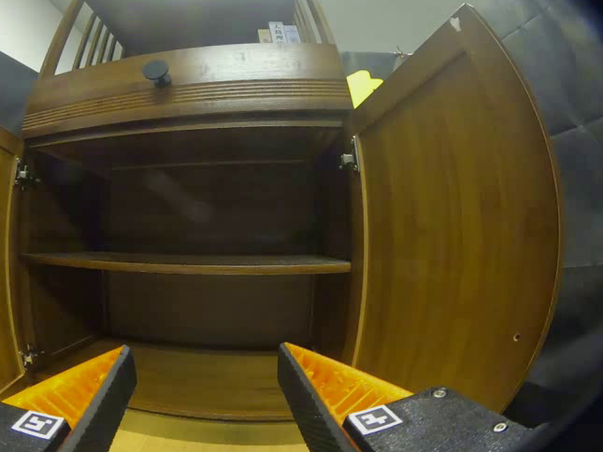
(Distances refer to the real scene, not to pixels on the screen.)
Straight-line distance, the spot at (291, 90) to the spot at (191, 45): 69 centimeters.
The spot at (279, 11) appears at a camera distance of 61 centimeters.
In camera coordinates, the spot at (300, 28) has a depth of 55 centimeters.
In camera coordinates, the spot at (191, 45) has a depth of 72 centimeters.
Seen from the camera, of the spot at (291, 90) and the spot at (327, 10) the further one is the spot at (327, 10).
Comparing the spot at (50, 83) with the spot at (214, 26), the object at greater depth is the spot at (214, 26).
